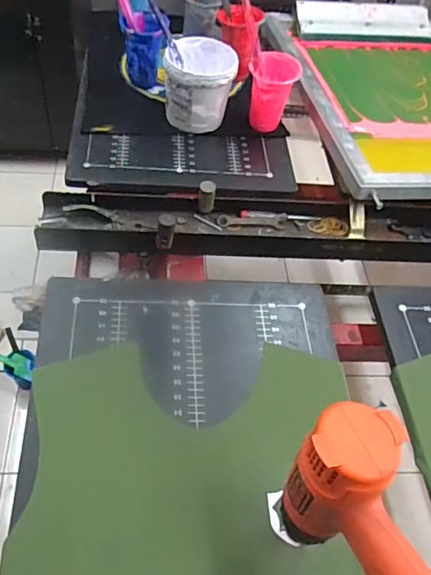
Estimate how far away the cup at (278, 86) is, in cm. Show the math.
Edge pixels: (287, 53), (252, 129)
Actual size ≈ 15.1 cm
Apparent size = sqrt((287 - 252)^2 + (129 - 53)^2) = 84 px
Focal length ≈ 490 px
Distance = focal length * actual size / apparent size = 490 * 15.1 / 84 = 88.1 cm
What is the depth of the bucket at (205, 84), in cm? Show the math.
Edge pixels: (200, 36), (200, 134)
Actual size ≈ 17.9 cm
Apparent size = 134 - 36 = 98 px
Distance = focal length * actual size / apparent size = 490 * 17.9 / 98 = 89.5 cm
